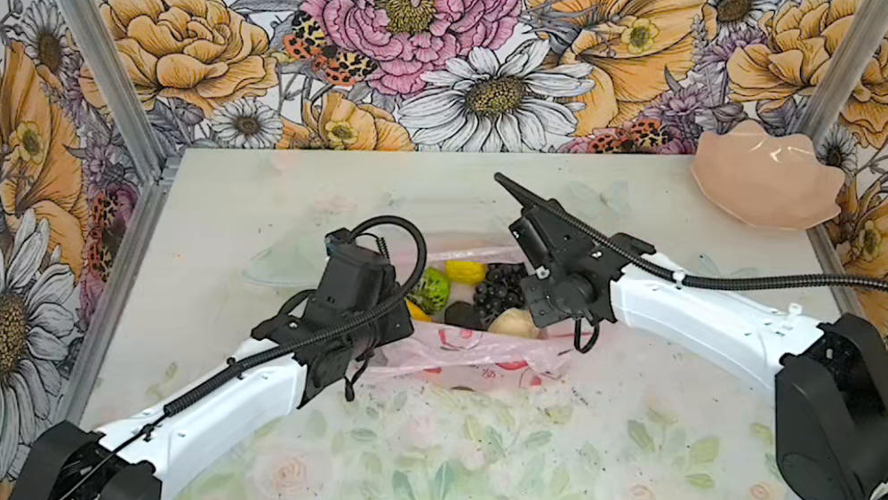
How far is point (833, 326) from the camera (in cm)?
51.4
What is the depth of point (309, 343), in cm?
59.5
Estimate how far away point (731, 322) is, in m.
0.548
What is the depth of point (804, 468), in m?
0.507
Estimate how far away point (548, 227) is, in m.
0.720
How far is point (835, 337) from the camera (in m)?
0.517
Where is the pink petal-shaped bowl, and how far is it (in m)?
(772, 179), 1.210 m
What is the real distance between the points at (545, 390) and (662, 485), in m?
0.192
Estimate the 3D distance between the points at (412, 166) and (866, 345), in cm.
86.8
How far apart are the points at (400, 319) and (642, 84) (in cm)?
63.5
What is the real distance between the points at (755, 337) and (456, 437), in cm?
48.9
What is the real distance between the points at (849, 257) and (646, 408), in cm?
48.2
